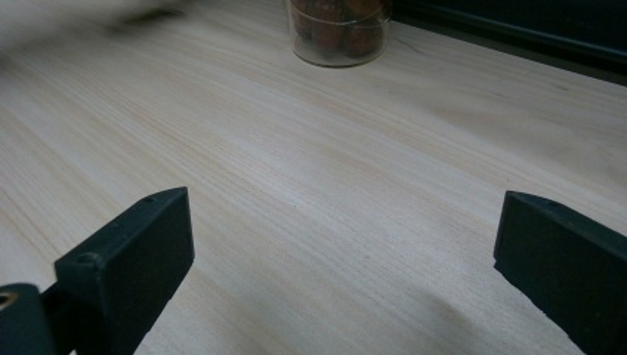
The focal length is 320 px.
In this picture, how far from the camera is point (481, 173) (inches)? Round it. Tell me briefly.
Seen from the camera, point (481, 173) lies at a depth of 6 inches.

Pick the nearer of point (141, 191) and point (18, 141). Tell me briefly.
Between point (141, 191) and point (18, 141), the one more in the foreground is point (141, 191).

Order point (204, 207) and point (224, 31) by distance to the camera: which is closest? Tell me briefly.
Comparing point (204, 207) with point (224, 31), the nearer to the camera is point (204, 207).

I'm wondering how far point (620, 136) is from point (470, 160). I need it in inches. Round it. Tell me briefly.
Taking depth into account, point (470, 160) and point (620, 136) are 3 inches apart.

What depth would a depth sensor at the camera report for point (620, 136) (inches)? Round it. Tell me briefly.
The distance between the lens and point (620, 136) is 6 inches.

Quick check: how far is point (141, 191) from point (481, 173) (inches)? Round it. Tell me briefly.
Taking depth into account, point (141, 191) and point (481, 173) are 6 inches apart.

